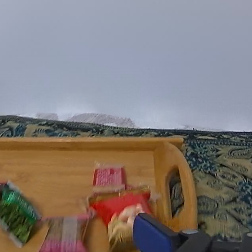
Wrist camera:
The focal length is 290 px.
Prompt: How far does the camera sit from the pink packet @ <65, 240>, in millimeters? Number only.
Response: 231

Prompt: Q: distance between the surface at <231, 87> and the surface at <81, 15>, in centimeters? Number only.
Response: 31.9

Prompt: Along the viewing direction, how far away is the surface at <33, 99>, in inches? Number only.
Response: 24.6

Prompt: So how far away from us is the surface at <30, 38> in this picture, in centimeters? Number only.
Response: 57.0

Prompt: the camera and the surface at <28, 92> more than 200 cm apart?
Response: nope

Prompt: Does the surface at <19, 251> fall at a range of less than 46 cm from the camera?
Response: yep

